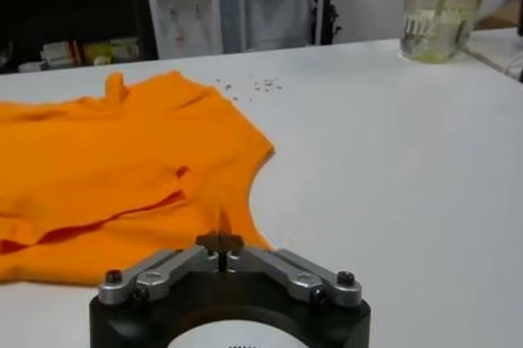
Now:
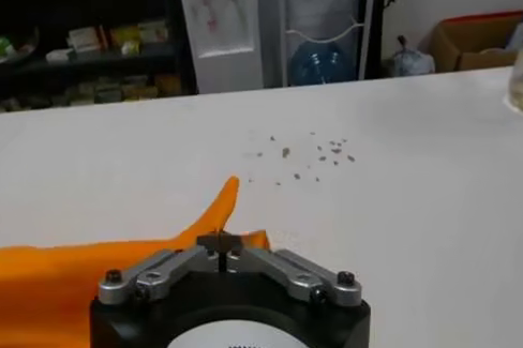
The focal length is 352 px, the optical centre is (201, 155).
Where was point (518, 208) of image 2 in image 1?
[393, 107]
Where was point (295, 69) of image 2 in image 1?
hidden
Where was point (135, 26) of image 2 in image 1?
[108, 42]
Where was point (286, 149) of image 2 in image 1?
[228, 86]
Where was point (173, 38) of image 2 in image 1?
[143, 54]
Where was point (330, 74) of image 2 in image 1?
hidden
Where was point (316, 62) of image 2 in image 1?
hidden
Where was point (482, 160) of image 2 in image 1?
[375, 85]
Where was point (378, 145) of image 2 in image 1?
[301, 81]
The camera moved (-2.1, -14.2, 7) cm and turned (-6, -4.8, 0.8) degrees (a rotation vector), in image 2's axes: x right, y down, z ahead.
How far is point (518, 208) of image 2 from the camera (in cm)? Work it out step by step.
Same point in image 1: (393, 107)
Lens distortion: small
Corrected for the turn = (393, 107) rotated by (6, 4.8, -0.8) degrees = (437, 62)
Parallax in y = 62 − 208 = -146 px
Pixels from centre = 62 − 155 = -93 px
Depth = (focal length × move down − pixels from centre × move ahead) ÷ parallax = (352 × (-14.2) − (-93) × 7) ÷ (-146) = (-4998.4 − (-651)) ÷ (-146) = -4347.4 ÷ (-146) = 29.8 cm
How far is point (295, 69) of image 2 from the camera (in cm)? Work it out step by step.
Same point in image 1: hidden, so can't triangulate
Depth by eye ≈ 162.0 cm
